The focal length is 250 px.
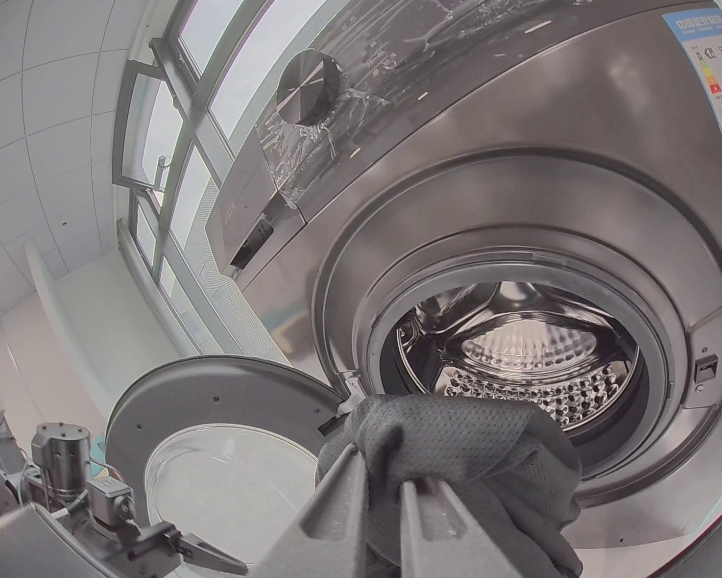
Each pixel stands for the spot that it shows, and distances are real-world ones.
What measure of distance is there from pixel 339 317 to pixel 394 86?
0.22 meters

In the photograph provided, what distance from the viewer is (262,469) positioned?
25.0cm

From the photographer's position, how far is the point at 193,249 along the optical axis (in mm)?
2243

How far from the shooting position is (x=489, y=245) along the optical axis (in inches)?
6.59

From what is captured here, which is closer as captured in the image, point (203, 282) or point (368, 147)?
point (368, 147)

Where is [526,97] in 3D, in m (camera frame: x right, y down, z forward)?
(0.090, -0.110, 0.107)

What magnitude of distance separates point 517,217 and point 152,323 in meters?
4.33

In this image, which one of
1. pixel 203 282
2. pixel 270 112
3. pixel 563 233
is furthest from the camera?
pixel 203 282

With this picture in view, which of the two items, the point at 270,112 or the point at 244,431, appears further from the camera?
the point at 244,431

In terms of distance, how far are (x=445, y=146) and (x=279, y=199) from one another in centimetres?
15.6

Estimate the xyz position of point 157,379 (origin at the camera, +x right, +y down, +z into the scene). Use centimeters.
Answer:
(-26.2, 11.0, 26.3)

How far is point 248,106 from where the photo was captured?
3.789 feet

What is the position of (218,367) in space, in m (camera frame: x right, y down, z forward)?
(-0.178, 0.095, 0.285)

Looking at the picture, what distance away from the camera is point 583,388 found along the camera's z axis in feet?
1.16

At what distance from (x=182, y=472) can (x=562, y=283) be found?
44.0cm

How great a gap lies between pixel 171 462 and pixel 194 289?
2769 millimetres

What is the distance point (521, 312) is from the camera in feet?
1.46

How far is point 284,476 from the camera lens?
10.05 inches

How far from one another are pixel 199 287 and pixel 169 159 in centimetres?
133.1

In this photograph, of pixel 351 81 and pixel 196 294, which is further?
pixel 196 294

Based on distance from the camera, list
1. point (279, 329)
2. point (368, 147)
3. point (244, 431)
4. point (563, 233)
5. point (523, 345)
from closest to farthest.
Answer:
point (563, 233)
point (368, 147)
point (244, 431)
point (279, 329)
point (523, 345)

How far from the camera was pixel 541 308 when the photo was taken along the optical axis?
1.360 ft

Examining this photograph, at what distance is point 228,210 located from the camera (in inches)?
11.80
